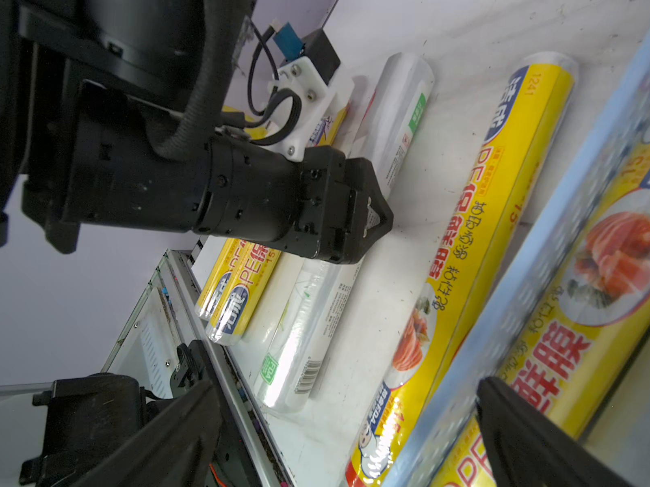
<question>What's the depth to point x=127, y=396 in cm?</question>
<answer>24.8</answer>
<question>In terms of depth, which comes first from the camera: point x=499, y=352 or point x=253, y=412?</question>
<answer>point x=499, y=352</answer>
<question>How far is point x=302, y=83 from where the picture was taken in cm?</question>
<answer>20.3</answer>
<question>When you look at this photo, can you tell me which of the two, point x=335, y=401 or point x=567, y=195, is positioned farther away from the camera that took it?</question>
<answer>point x=335, y=401</answer>
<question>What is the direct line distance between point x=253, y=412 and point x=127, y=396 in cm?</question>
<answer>11.3</answer>
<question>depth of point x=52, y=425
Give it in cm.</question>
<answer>21.6</answer>
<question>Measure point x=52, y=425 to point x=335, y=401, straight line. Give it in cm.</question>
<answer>20.8</answer>
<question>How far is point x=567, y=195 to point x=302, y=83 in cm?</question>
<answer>17.8</answer>
